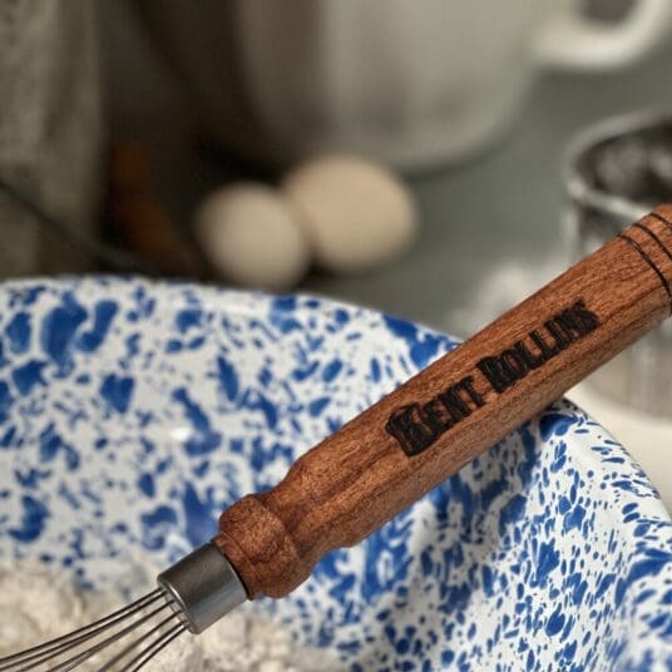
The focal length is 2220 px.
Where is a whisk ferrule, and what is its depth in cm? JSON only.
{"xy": [202, 587], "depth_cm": 51.8}
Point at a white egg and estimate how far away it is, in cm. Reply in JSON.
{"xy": [351, 211], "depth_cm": 81.0}
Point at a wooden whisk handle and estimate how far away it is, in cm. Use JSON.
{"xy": [467, 401], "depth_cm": 52.4}
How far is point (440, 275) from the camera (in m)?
0.834
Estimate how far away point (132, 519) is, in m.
0.631
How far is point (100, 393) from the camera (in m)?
0.620
